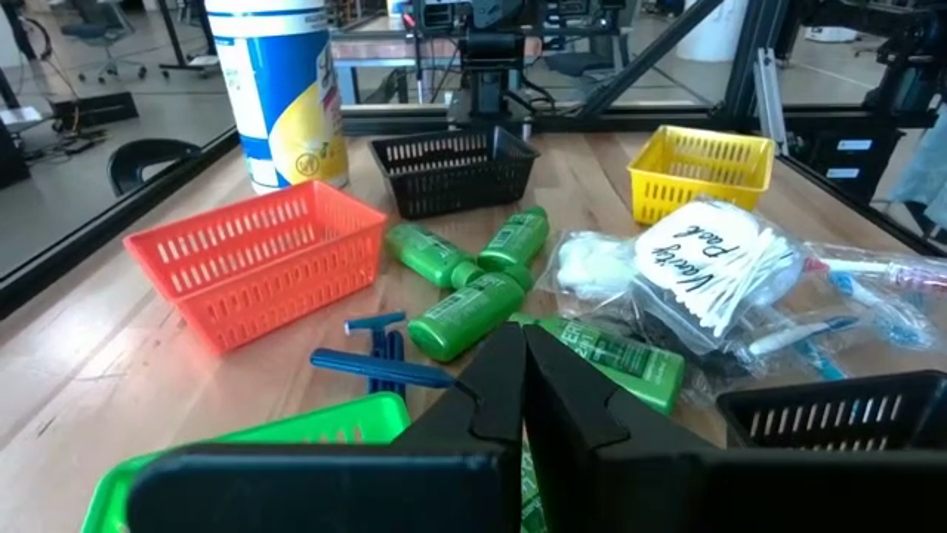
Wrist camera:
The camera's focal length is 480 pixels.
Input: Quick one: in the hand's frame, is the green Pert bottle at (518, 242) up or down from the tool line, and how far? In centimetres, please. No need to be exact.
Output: Go 5 cm down.
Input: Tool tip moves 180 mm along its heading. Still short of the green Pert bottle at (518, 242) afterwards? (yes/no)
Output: Yes.
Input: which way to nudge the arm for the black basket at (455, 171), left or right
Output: Left, I think.
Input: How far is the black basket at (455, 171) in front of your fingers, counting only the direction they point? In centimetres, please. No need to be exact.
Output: 37 cm along the approach axis.
